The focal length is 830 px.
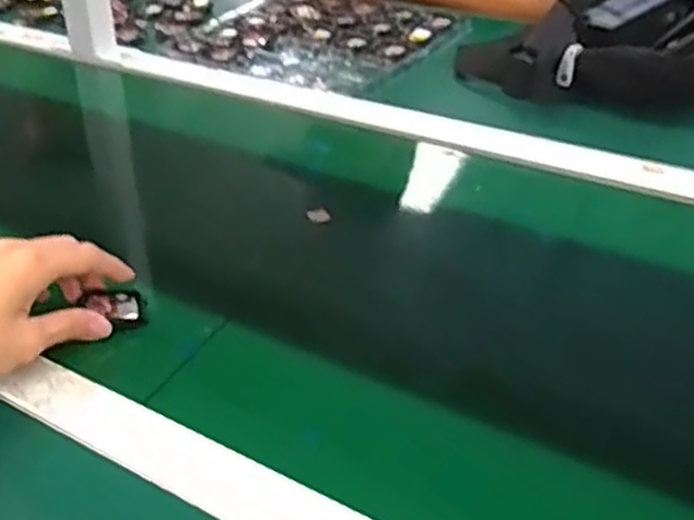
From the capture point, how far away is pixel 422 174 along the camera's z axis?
4.495ft

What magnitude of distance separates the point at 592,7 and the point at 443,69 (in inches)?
6.21

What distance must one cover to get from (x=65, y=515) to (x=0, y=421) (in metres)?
0.087

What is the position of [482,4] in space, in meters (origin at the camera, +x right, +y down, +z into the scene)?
(0.177, -0.343, 1.151)

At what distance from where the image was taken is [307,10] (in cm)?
106.3

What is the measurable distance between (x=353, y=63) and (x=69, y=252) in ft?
1.642

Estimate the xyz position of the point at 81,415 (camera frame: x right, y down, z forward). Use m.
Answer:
(-0.162, 0.095, 0.491)

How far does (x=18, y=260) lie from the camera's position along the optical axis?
49.4cm

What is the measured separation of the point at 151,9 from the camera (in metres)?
1.074

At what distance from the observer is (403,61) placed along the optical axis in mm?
934

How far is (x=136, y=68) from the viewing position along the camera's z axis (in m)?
0.925

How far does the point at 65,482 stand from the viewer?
0.446 meters

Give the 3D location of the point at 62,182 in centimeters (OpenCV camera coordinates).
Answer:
(-54.9, -14.9, 154.3)

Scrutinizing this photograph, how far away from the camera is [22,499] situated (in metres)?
0.436

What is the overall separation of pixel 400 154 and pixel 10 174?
0.788 m

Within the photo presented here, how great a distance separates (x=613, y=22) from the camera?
840 millimetres
